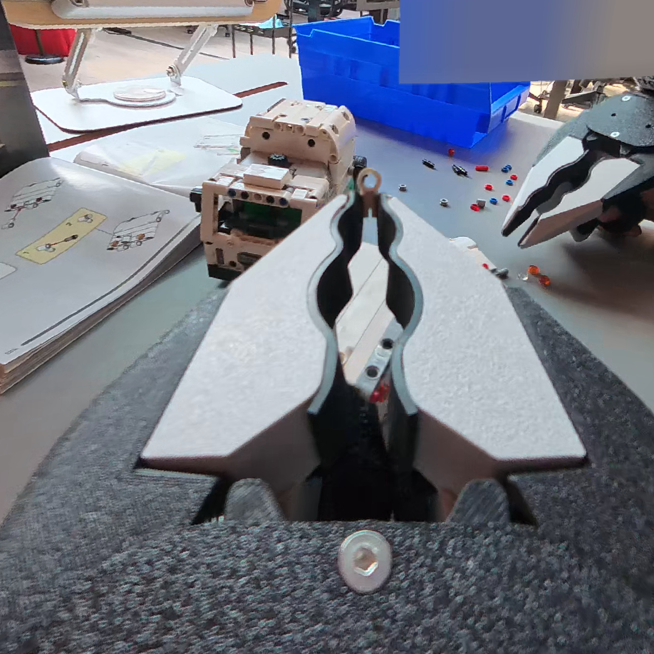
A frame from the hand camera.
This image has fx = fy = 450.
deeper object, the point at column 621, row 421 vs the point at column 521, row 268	the point at column 521, row 268
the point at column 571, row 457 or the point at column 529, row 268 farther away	the point at column 529, row 268
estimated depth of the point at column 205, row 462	7.0cm
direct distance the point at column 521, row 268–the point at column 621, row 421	30.2cm
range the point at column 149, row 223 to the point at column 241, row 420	30.6cm
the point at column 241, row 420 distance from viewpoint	7.4cm
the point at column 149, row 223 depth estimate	34.0cm
